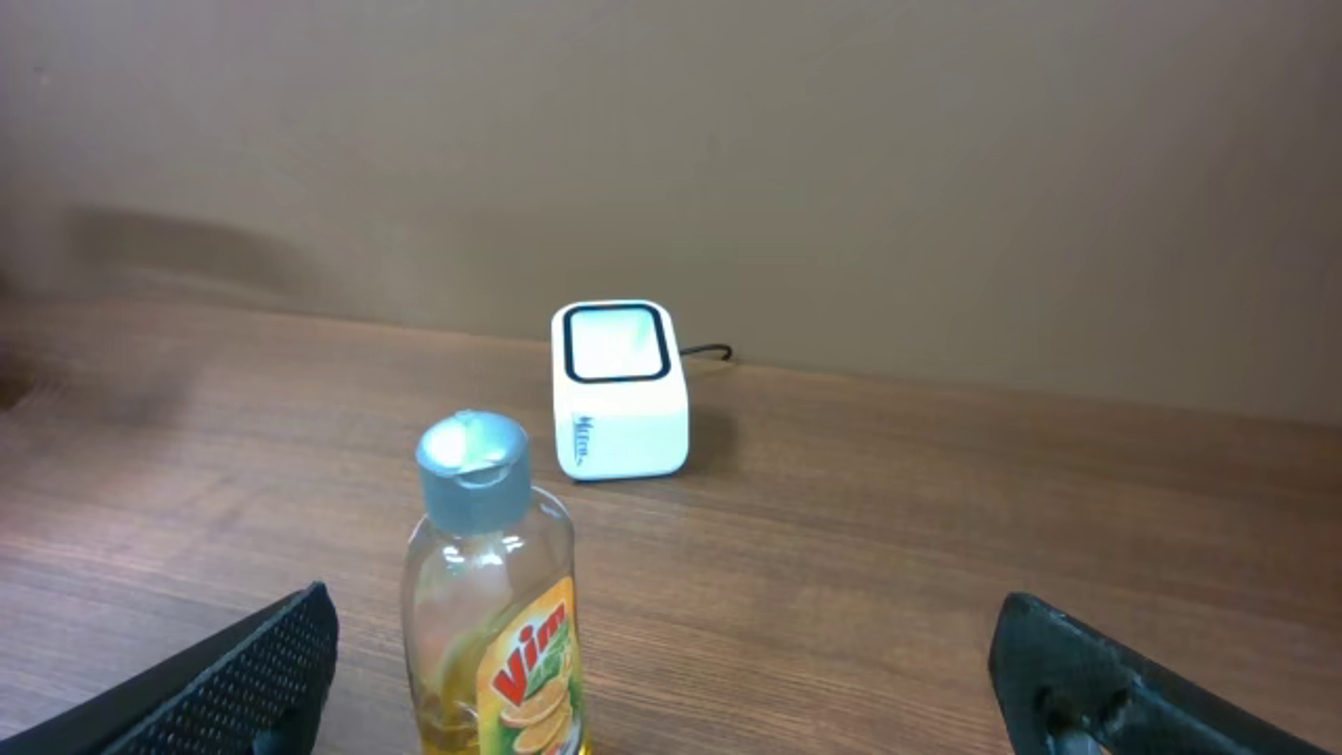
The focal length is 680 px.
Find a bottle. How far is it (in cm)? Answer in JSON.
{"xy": [487, 584], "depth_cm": 19.9}
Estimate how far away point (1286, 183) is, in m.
0.48
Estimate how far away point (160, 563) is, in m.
0.39
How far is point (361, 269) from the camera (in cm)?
71.6
